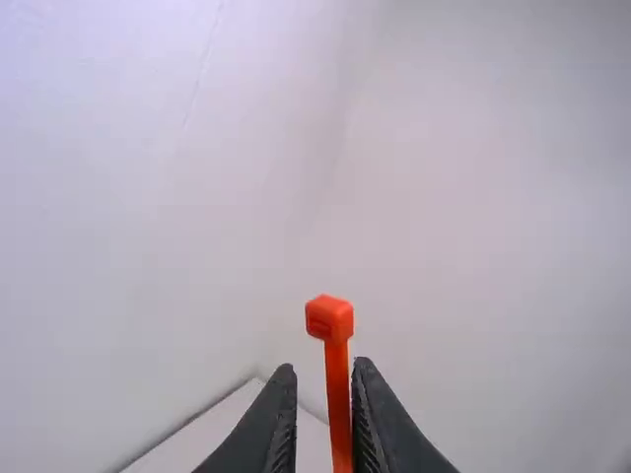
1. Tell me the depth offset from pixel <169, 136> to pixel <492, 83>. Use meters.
roughly 0.295 m
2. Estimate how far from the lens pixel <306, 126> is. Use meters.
roughly 0.730 m
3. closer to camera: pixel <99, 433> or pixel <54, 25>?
pixel <54, 25>
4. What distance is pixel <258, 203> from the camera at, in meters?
roughly 0.702 m
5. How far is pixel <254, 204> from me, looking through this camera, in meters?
roughly 0.690 m
